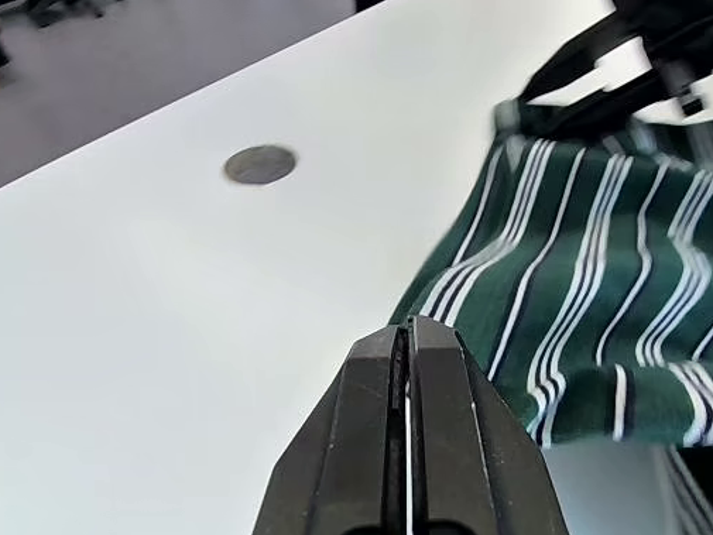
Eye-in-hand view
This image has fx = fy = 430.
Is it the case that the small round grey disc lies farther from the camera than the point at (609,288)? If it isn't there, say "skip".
yes
